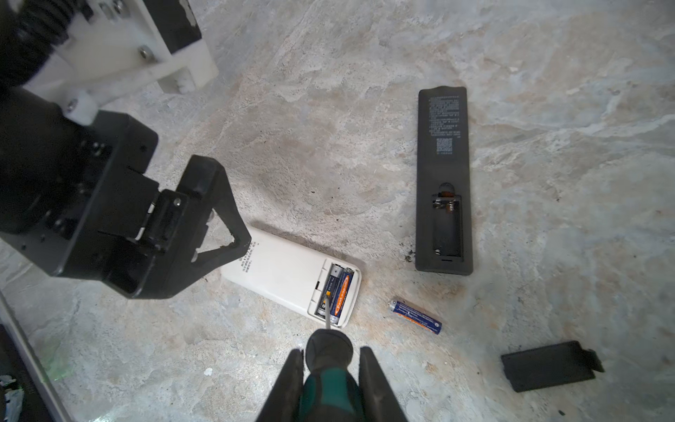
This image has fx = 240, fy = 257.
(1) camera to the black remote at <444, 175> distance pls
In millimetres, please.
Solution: The depth is 216 mm.
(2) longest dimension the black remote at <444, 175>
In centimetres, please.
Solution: around 17.7 cm
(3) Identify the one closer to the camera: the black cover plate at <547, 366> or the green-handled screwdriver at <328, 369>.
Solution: That's the green-handled screwdriver.
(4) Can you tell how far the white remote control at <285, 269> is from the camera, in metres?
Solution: Around 0.221 m.
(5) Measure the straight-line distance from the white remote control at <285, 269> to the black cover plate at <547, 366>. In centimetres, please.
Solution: Close to 21.6 cm.
